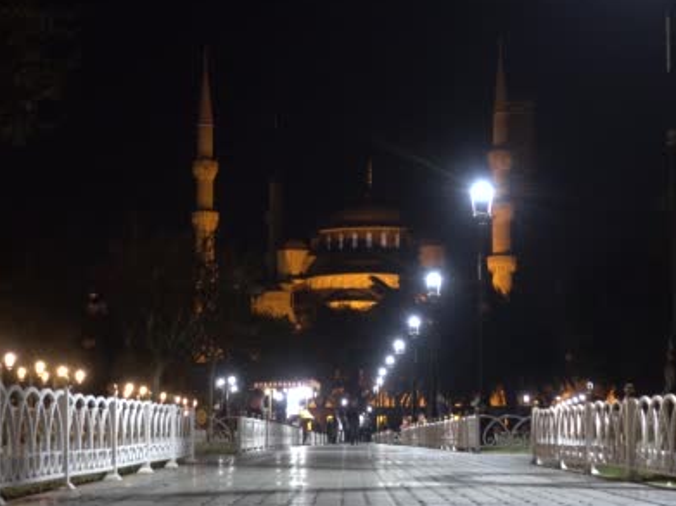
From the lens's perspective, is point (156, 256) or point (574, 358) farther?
point (574, 358)

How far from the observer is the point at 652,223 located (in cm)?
5926

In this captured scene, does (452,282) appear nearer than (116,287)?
No

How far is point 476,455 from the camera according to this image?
31491mm

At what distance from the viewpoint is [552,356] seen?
66822 millimetres

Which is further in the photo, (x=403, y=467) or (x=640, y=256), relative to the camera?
(x=640, y=256)

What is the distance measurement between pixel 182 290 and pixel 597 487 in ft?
103

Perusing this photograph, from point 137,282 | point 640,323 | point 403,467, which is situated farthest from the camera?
point 640,323

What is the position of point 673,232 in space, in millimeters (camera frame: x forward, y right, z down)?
(16298, 3703, -229)

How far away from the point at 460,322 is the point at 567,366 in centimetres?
624

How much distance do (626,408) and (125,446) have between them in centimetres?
666

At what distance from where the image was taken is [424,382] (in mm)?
79399

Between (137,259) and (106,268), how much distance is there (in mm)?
1198

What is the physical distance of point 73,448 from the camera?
16.1m

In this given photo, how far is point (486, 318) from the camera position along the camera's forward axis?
66964 millimetres

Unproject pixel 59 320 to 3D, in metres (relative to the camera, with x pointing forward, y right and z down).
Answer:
(53.07, -9.99, 2.42)

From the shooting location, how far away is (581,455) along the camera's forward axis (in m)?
19.6

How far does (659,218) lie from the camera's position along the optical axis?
2299 inches

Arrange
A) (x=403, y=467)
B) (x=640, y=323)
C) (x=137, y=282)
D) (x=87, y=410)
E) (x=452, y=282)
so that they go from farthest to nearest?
(x=452, y=282)
(x=640, y=323)
(x=137, y=282)
(x=403, y=467)
(x=87, y=410)

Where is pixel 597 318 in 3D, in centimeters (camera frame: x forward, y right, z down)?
(5970, 1049, 266)

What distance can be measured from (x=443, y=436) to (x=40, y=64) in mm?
25050

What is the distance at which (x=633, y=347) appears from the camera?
191 feet

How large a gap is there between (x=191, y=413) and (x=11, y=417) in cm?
1475
